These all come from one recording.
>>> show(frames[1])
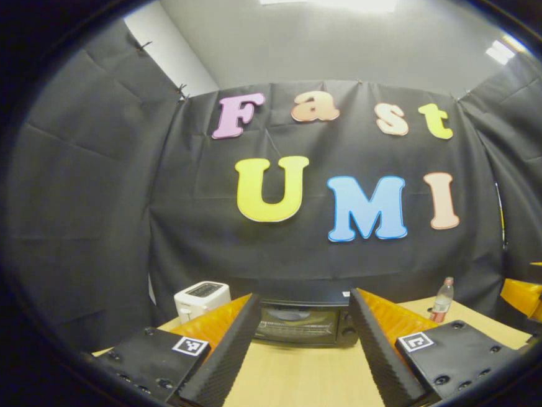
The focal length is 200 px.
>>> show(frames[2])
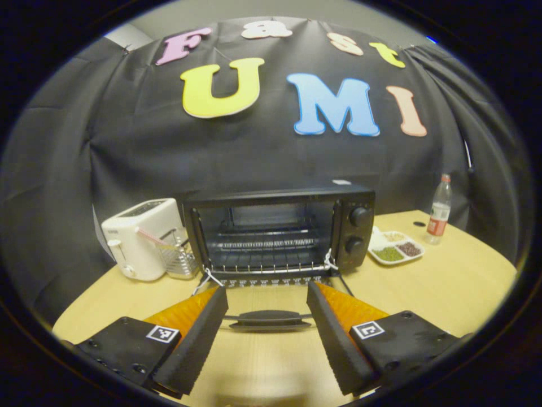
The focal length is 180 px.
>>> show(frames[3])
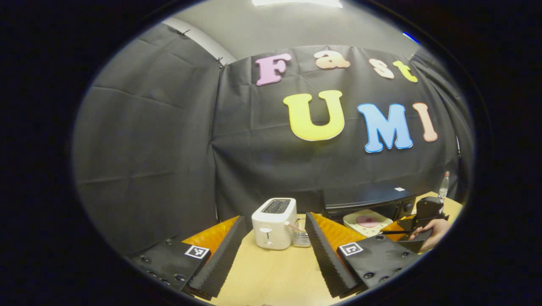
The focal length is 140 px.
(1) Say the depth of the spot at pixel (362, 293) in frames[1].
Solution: ~12 cm
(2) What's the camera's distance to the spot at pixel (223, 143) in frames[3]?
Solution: ~84 cm
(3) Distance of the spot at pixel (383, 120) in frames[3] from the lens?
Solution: ~56 cm
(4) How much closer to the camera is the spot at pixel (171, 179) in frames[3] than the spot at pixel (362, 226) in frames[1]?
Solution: 23 cm
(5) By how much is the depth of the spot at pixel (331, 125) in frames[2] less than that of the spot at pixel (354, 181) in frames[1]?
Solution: 25 cm
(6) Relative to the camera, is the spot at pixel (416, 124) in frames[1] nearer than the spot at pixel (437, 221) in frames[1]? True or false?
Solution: false
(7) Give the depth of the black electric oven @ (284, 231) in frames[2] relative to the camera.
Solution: ~46 cm
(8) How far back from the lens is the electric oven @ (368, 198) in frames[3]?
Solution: ~35 cm
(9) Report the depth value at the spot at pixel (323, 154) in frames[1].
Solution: ~89 cm
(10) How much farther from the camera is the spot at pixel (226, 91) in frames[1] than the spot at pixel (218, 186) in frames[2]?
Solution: 53 cm
